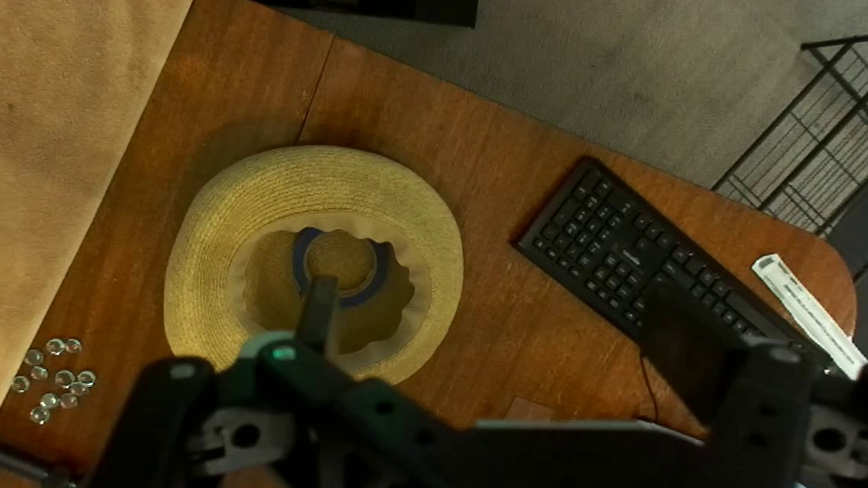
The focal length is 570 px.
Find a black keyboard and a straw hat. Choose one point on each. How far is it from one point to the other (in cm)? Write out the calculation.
Black keyboard: pixel (598, 240), depth ~ 66.6 cm
Straw hat: pixel (313, 211), depth ~ 55.5 cm
Difference in the image plane ~ 32.3 cm
Depth difference = 66.6 - 55.5 = 11.1 cm
Straight-line distance = sqrt(difference in the image plane**2 + depth difference**2) = sqrt(32.3**2 + 11.1**2) = 34.2 cm
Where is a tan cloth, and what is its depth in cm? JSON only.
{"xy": [22, 64], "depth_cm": 59.8}
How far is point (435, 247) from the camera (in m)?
0.586
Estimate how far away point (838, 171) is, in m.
1.477
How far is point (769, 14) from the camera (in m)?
1.378
